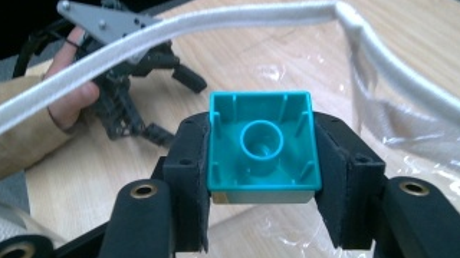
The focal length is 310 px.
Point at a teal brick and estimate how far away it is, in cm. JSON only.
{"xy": [262, 148], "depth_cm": 10.8}
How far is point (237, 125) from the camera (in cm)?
11.3
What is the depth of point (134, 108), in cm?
30.7
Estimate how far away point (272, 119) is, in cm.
11.4
